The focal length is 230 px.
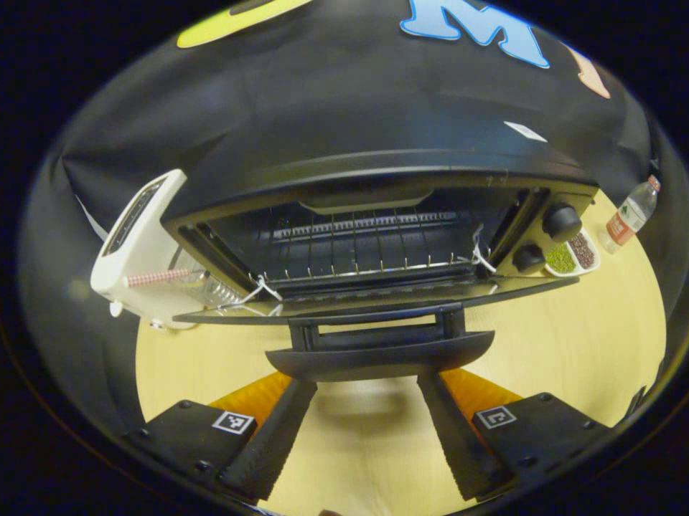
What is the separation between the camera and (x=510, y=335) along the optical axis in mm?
194

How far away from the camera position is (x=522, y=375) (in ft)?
0.529

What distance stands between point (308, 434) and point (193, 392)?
0.175m

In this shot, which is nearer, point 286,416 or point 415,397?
point 286,416

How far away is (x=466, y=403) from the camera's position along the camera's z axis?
0.074 m

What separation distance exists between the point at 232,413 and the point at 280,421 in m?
0.022

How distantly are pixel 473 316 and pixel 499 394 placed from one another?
160mm

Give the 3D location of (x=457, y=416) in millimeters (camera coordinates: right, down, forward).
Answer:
(47, 77, 66)

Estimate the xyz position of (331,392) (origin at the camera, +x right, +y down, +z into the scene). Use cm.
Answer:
(-1.5, 15.6, 19.8)

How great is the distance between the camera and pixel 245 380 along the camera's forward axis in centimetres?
21.5

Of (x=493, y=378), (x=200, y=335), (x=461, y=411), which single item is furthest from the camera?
(x=200, y=335)

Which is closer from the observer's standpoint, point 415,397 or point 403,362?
point 403,362

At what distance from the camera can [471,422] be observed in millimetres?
58

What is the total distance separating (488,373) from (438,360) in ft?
0.530

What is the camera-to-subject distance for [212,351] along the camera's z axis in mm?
245

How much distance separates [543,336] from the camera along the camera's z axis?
18.0cm

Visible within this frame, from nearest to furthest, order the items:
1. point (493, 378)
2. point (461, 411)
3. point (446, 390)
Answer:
point (461, 411) → point (446, 390) → point (493, 378)

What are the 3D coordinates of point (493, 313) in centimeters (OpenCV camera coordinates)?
(16.8, 7.1, 21.4)

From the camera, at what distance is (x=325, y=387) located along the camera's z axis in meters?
0.202

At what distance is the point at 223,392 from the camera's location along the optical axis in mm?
207

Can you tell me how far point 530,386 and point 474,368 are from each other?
3.32 inches

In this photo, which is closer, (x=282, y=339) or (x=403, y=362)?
(x=403, y=362)

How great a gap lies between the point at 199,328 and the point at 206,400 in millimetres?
120
